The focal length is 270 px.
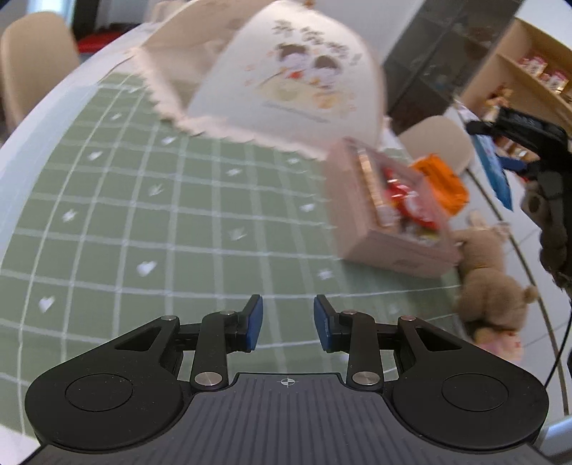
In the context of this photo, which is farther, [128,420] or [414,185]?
[414,185]

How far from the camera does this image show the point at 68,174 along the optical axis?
23.5 cm

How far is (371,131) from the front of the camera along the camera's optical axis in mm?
477

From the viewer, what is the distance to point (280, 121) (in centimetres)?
41.9

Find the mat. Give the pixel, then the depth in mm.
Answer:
(142, 214), 254 mm

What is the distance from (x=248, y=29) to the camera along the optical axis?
33.9 centimetres

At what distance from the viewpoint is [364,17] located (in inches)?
55.42

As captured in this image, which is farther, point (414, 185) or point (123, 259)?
point (414, 185)

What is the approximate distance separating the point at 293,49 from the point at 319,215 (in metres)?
0.292

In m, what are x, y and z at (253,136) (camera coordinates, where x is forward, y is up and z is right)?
(0.409, 0.160, -0.053)

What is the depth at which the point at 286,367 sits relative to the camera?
0.225 meters

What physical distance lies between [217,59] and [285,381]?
0.439 m

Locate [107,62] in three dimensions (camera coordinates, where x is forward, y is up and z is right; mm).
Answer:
(414, 404, -417)

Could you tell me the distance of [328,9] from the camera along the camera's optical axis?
1.358 metres

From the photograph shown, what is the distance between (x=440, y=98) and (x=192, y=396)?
5.805 ft

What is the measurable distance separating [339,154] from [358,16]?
1832mm

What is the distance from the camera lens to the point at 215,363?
0.067m

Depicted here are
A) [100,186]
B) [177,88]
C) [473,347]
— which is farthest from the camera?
[177,88]
